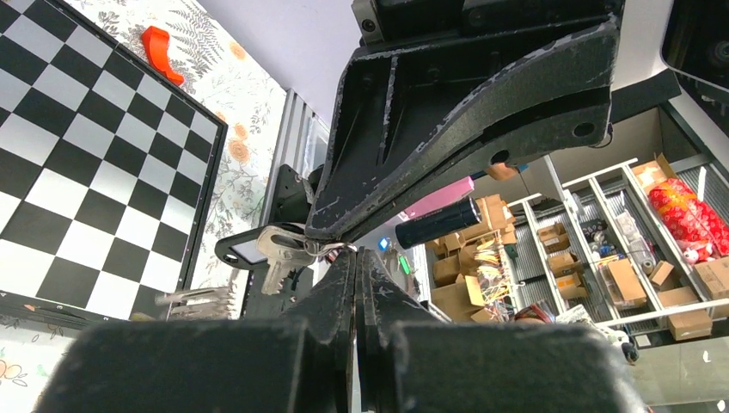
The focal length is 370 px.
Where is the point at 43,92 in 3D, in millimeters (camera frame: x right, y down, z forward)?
(-298, -109, 337)

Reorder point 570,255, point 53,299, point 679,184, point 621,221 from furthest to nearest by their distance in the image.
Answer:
1. point 570,255
2. point 621,221
3. point 679,184
4. point 53,299

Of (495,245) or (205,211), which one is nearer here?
(205,211)

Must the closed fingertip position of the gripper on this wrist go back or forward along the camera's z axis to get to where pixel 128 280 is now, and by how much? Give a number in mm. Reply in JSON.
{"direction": "forward", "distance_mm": 192}

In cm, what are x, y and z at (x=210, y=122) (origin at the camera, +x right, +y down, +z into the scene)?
(-21.6, -12.1, 50.8)

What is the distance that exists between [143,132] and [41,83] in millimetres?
93

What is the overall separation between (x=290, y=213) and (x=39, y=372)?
33.6 centimetres

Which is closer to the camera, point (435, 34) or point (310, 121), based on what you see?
point (435, 34)

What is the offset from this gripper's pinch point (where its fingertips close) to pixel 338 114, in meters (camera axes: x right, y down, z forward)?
(-0.009, -0.058, 0.004)

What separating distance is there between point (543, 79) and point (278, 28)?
0.661 meters

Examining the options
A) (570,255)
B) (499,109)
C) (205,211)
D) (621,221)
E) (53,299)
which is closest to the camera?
(499,109)

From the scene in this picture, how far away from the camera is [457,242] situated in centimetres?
390.1

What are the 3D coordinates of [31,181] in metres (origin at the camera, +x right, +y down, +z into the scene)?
(-0.279, -0.024, 0.304)

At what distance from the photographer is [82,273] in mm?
312

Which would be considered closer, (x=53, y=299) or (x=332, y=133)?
(x=332, y=133)

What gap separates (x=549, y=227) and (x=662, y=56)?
4.650 m

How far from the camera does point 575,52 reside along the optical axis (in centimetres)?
11.8

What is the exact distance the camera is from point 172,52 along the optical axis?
0.522 meters

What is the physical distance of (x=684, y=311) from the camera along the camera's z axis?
9.928 ft

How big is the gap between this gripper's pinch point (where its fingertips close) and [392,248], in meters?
0.753

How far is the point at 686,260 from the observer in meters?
3.149

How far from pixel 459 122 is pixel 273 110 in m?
0.617

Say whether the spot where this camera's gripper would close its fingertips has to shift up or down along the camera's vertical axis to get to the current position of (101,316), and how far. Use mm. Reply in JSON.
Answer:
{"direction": "down", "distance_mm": 71}

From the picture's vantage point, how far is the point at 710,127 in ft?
10.846

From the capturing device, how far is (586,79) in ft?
0.413

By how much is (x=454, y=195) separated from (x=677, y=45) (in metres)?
0.869

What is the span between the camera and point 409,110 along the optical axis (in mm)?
151
